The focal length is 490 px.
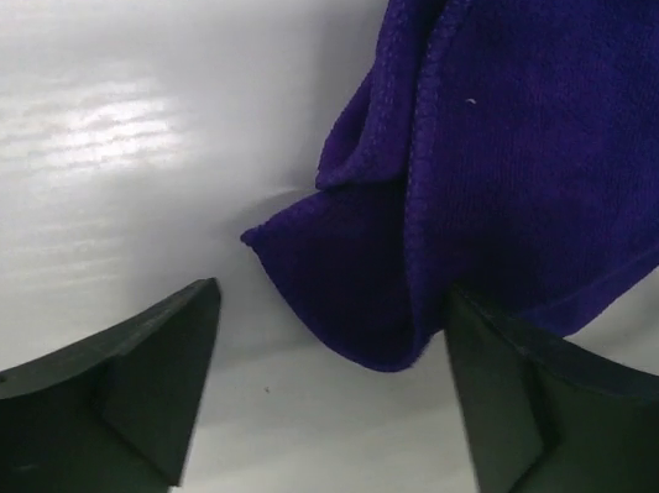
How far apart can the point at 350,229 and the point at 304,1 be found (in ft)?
0.222

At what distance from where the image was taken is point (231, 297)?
157 millimetres

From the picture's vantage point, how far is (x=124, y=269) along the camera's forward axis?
0.149 metres

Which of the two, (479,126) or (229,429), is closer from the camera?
(479,126)

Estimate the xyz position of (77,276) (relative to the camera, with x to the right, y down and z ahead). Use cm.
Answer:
(-7.5, 0.9, 14.7)

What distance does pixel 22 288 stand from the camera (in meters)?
0.145

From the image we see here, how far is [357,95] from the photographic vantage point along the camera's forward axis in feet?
0.468

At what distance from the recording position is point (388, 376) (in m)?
0.177

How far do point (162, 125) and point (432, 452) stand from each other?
6.06 inches

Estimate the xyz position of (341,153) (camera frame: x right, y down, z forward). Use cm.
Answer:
(0.4, -2.7, 14.2)

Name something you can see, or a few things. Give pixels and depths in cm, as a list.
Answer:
- bench (98, 117): 13.7 cm
- purple towel (544, 117): 13.7 cm

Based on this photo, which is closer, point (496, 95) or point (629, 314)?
point (496, 95)

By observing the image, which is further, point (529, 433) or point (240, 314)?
point (240, 314)

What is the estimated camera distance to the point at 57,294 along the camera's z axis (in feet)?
0.482

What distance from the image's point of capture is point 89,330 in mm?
151

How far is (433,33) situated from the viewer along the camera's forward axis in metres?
0.126

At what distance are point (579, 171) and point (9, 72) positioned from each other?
162mm

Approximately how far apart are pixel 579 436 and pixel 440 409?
128 mm
